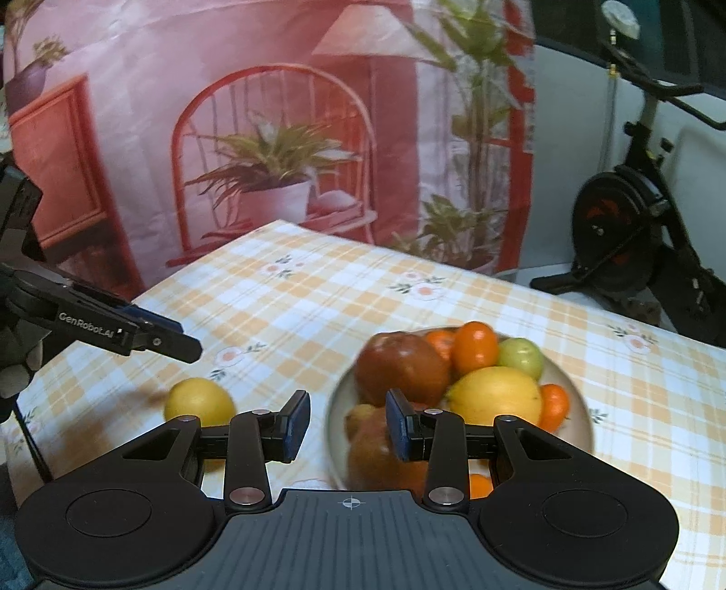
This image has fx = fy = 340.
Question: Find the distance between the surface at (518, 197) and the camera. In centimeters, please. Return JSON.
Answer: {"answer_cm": 82.1}

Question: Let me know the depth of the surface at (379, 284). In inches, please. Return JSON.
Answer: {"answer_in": 16.1}

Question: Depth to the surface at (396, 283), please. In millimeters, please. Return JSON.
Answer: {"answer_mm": 408}

